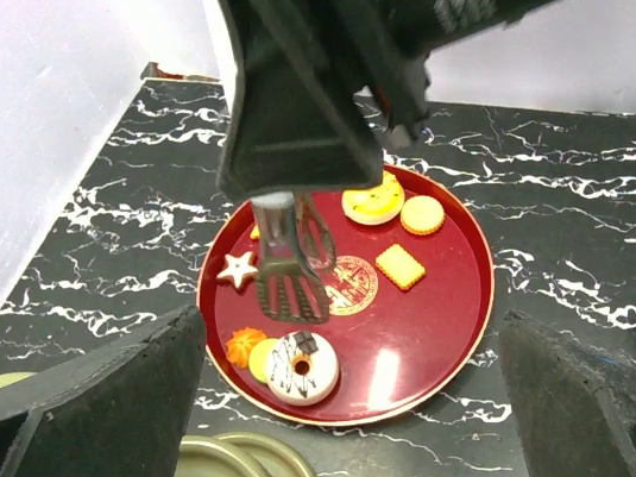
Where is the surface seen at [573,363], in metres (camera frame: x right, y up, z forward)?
(0.050, -0.024, 0.095)

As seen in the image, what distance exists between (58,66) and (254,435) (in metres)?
0.523

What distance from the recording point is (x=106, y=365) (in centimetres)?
9.9

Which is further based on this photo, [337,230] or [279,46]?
[337,230]

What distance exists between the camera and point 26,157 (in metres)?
0.644

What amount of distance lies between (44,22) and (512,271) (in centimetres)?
62.1

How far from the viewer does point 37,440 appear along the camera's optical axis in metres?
0.075

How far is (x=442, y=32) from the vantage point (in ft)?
0.537

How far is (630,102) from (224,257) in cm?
54.2

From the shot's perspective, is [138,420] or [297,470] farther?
[297,470]

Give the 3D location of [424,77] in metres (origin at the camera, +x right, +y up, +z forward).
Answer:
(0.040, 0.059, 0.189)

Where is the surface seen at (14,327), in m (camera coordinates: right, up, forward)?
(-0.336, -0.100, 0.593)

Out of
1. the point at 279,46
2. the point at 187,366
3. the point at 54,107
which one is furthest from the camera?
the point at 54,107

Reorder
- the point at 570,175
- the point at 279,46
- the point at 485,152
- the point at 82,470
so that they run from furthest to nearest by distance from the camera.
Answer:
the point at 485,152 → the point at 570,175 → the point at 279,46 → the point at 82,470

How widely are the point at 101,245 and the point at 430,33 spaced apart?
562mm

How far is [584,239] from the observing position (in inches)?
20.63

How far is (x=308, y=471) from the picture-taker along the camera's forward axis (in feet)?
1.433

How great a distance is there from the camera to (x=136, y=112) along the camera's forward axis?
30.10 inches

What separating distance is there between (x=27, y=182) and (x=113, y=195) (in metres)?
0.095

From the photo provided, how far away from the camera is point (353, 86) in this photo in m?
0.182

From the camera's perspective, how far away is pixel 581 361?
9.5cm

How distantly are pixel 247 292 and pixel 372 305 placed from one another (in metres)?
0.136

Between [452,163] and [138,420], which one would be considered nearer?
[138,420]
